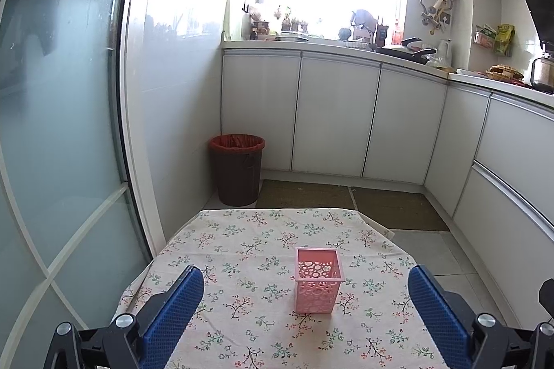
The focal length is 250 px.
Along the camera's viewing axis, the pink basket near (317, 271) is 17.9 inches out.
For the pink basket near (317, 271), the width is 3.0 inches.
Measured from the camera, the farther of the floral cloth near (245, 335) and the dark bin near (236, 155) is the dark bin.
